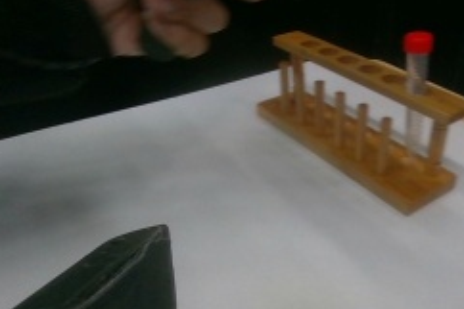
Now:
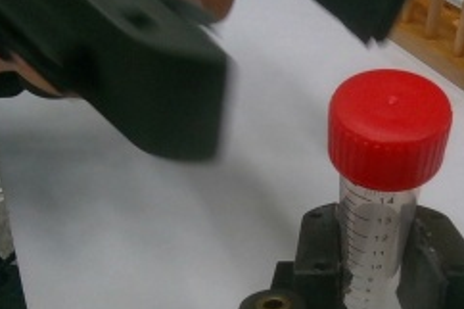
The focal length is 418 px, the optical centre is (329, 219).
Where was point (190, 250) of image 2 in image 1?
hidden
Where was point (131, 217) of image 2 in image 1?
hidden
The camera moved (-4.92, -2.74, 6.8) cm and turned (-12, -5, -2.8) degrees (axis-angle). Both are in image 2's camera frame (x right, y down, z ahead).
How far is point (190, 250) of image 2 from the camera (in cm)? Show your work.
Same point in image 1: hidden, so can't triangulate
Depth ≈ 23.3 cm
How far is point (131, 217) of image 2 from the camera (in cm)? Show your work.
Same point in image 1: hidden, so can't triangulate
Depth ≈ 24.8 cm
